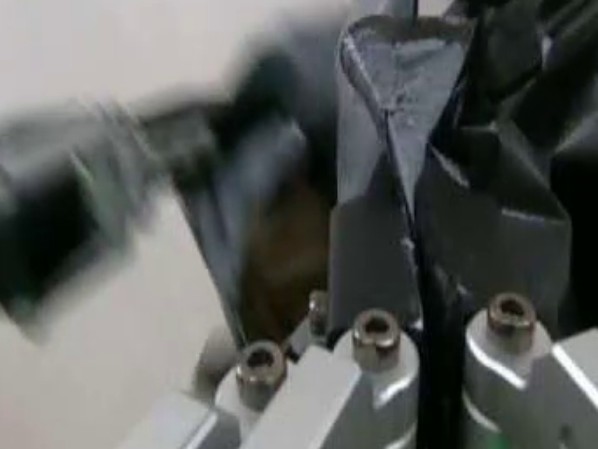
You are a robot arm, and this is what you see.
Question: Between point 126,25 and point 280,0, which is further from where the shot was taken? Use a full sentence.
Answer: In terms of distance to the camera, between point 280,0 and point 126,25 the larger belongs to point 126,25.

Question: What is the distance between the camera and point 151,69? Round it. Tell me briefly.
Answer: Point 151,69 lies at roughly 49 centimetres from the camera.

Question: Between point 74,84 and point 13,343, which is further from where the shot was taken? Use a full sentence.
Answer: Between point 13,343 and point 74,84, the object deeper in the scene is point 13,343.

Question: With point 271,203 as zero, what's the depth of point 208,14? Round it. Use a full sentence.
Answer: The depth of point 208,14 exceeds that of point 271,203 by 22 centimetres.

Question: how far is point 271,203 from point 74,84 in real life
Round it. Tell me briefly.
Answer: The Euclidean distance from point 74,84 to point 271,203 measures 36 centimetres.

